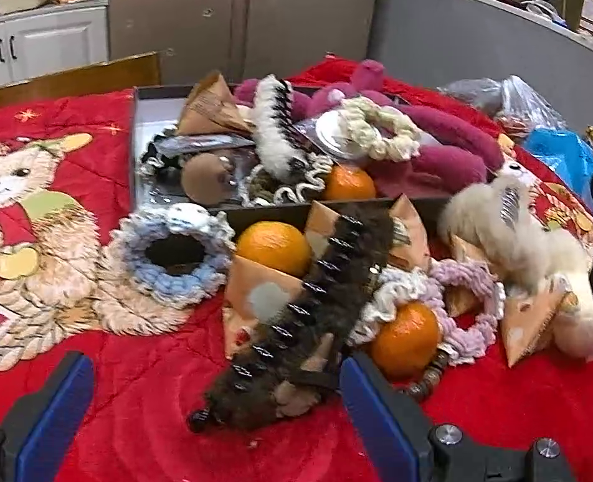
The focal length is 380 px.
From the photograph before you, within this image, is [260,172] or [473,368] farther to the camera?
[260,172]

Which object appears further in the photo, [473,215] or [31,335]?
[473,215]

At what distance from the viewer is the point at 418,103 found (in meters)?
0.54

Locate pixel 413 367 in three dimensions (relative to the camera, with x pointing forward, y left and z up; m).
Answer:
(0.183, -0.062, -0.063)

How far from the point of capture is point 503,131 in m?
0.52

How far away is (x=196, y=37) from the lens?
107.4 cm

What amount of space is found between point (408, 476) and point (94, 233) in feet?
0.75

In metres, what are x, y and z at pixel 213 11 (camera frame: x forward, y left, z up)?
(1.033, 0.225, 0.729)

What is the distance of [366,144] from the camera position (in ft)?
0.86

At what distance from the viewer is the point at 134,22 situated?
0.96 meters

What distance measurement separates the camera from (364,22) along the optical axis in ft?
3.98

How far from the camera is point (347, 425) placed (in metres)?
0.17

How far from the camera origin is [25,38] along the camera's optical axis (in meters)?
1.11

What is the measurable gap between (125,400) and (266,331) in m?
0.07

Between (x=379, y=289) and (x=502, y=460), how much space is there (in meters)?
0.12

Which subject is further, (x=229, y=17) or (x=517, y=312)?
(x=229, y=17)

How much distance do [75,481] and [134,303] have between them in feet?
0.34

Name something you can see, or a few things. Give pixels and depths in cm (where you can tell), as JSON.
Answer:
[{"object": "blue knit scrunchie", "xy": [174, 251], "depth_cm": 20.5}, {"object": "black tray", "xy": [134, 144]}]
